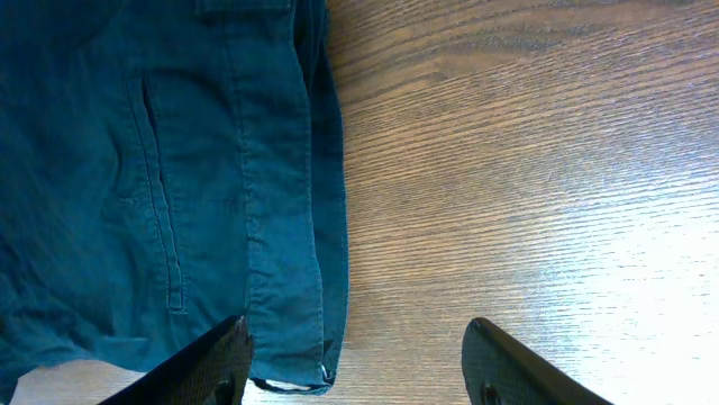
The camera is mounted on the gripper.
Query: Please find the distance between the navy garment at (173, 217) and the gripper's fingertips.
Result: approximately 0.166 m
